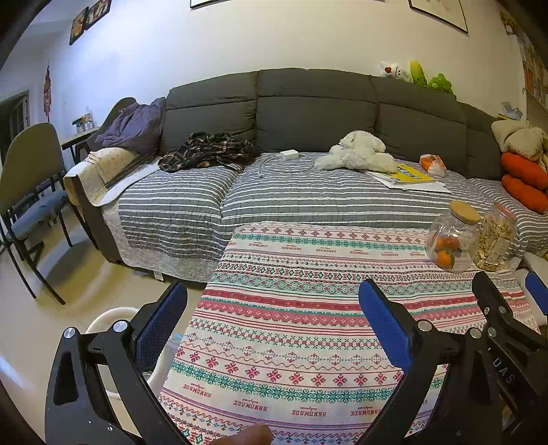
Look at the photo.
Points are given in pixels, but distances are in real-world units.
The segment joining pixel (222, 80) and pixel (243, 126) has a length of 13.8 inches.
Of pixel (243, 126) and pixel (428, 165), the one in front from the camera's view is pixel (428, 165).
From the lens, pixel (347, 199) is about 20.3 inches away.
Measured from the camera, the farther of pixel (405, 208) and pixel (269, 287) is pixel (405, 208).
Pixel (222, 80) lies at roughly 37.1 inches from the camera.
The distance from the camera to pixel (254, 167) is 30.9 inches.
